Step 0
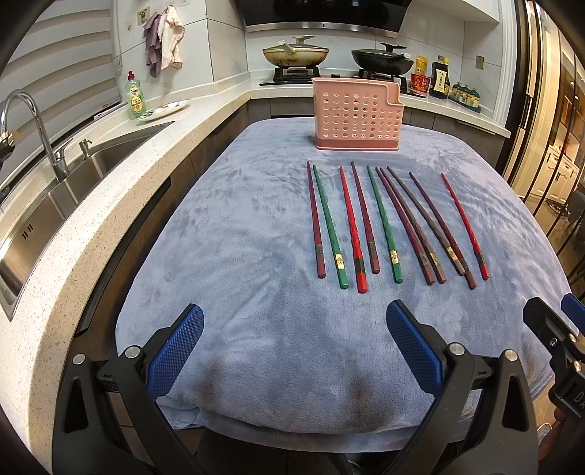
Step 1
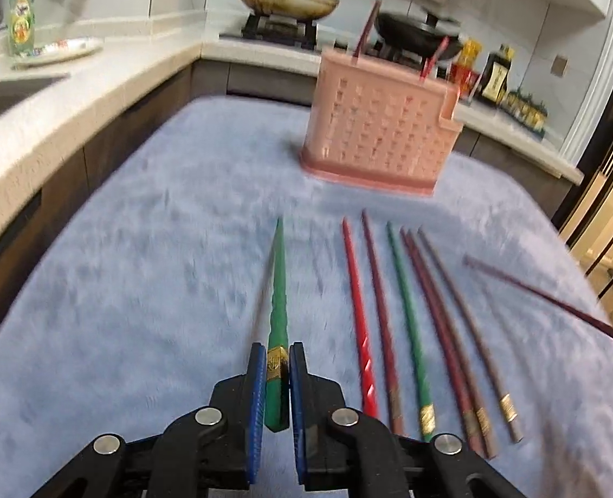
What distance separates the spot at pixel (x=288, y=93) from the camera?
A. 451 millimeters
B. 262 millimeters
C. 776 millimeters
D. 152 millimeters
C.
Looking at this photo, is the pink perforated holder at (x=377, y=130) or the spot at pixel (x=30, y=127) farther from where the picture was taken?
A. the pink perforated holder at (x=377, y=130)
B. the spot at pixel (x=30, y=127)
A.
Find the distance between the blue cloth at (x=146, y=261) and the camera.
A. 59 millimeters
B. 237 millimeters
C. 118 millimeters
B.
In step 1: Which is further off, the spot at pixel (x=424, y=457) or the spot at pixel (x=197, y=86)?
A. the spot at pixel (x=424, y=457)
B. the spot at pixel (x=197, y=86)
B.
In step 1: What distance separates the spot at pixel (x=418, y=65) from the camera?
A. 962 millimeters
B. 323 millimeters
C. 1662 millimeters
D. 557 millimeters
A.
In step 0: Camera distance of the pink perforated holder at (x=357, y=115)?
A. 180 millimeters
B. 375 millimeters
B.
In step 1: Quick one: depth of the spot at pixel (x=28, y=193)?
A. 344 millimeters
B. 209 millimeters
B.
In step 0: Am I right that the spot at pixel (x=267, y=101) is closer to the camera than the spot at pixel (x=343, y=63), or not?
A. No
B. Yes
B.
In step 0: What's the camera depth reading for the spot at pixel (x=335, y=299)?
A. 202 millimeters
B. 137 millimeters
A.
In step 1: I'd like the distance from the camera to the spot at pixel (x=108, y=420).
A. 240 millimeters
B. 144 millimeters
B.
